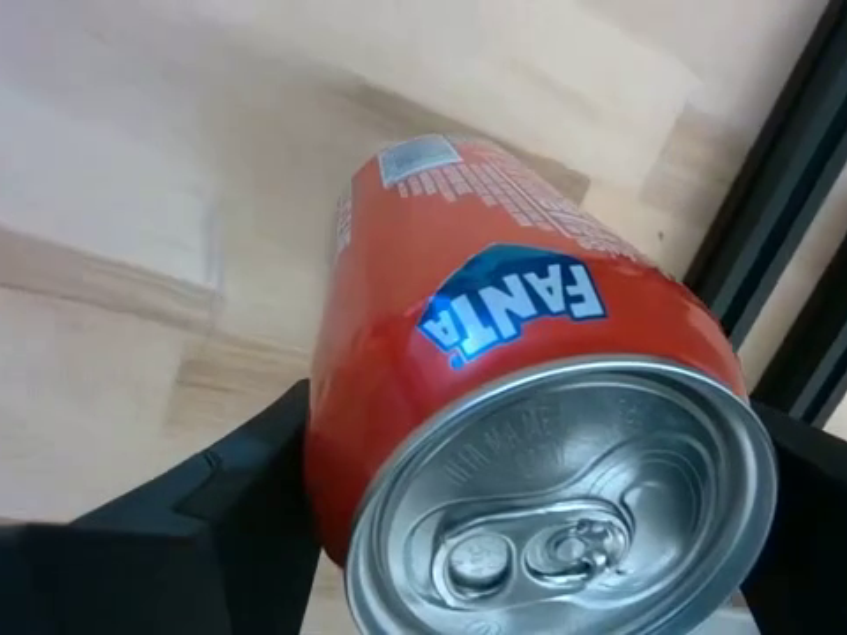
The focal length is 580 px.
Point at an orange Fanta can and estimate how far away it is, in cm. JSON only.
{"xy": [521, 440], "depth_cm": 6.6}
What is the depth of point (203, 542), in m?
0.057
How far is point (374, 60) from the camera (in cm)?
16.4
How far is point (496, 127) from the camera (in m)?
0.177
